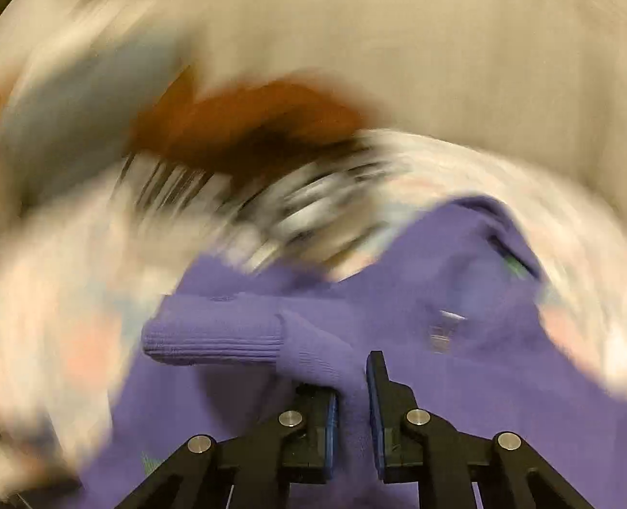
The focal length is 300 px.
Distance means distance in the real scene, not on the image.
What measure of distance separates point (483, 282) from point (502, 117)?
106.3 centimetres

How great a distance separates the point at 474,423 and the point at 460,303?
0.487 feet

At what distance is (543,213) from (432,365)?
1.926 ft

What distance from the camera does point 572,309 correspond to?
0.306 meters

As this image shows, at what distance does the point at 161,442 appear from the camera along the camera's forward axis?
0.545 feet

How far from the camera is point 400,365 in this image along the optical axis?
223 millimetres

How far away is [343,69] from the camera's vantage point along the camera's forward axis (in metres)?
1.169

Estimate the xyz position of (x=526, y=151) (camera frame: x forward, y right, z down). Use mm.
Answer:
(992, 901, -481)

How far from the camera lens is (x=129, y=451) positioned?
0.155 m

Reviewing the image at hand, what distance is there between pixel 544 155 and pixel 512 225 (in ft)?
3.120

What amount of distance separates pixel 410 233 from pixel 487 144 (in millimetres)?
1040

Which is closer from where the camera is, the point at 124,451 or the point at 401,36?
the point at 124,451

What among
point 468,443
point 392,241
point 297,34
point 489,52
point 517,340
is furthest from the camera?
point 297,34

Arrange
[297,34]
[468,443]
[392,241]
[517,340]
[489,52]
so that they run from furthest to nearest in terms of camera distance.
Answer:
[297,34] > [489,52] > [392,241] > [517,340] > [468,443]

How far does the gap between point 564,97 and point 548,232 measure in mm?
854

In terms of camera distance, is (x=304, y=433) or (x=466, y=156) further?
(x=466, y=156)

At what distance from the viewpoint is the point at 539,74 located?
772 mm

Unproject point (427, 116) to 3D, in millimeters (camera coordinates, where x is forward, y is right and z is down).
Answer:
(1142, 479, -624)

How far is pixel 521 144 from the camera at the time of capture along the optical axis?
3.246ft

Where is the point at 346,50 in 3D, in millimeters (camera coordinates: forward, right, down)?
(1109, 116, -925)

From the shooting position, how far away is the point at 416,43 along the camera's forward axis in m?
0.963

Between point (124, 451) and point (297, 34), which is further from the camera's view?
point (297, 34)

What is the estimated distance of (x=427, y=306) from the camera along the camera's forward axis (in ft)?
0.950
